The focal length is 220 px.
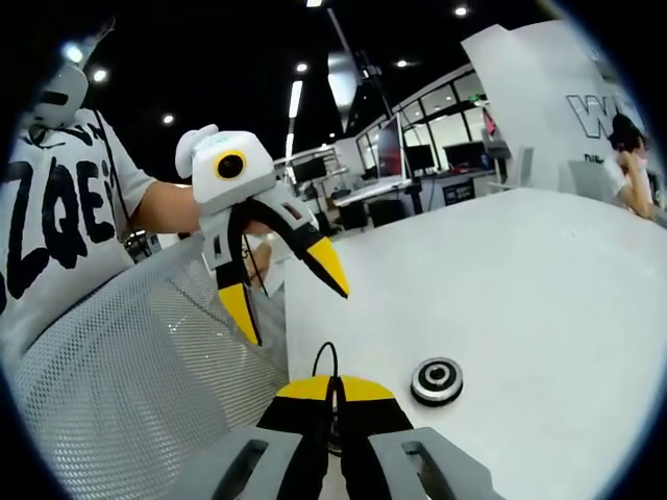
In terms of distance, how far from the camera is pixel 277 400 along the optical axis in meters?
0.07

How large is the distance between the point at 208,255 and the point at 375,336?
0.19 meters

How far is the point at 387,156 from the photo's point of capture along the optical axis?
779 mm

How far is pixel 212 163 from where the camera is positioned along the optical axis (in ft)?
0.47

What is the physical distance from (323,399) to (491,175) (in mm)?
2281

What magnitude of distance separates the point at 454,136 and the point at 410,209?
5.725 ft

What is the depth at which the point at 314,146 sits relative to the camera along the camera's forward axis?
4.13 meters

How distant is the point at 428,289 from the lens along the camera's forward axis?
28.4 centimetres

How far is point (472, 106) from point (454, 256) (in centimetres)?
307.5

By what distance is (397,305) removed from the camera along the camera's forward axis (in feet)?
0.89

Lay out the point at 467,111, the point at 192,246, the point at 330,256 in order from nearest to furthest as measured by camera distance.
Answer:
1. the point at 330,256
2. the point at 192,246
3. the point at 467,111

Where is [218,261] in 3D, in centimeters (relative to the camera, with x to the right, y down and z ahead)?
(-9.5, -0.1, 15.8)

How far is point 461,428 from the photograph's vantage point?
0.10 metres

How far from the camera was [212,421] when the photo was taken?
0.411ft

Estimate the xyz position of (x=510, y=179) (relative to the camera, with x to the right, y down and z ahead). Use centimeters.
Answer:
(161.8, -78.3, 146.6)

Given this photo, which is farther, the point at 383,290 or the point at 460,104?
the point at 460,104

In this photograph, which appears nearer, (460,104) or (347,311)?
(347,311)
